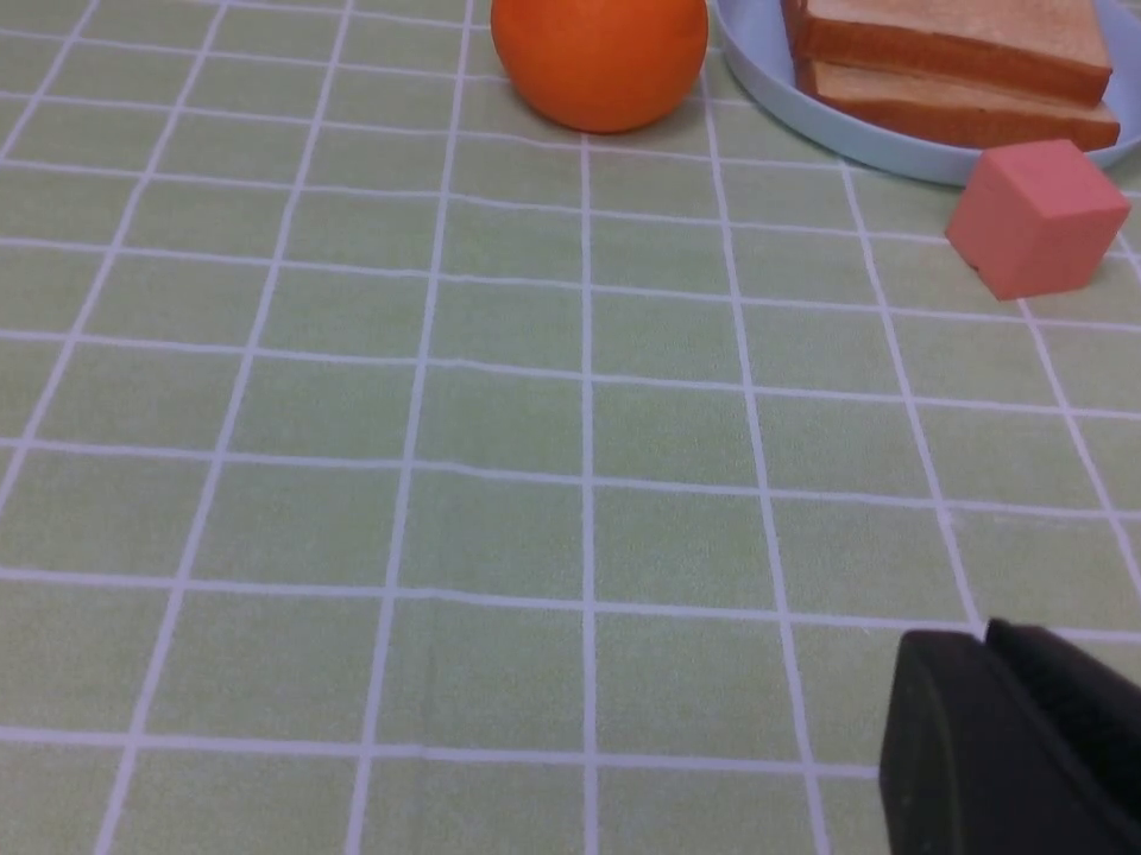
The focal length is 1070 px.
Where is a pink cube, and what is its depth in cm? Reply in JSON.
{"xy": [1038, 216], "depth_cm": 32.6}
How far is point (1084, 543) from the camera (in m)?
0.280
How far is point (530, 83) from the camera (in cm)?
37.3
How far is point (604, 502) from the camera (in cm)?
27.3
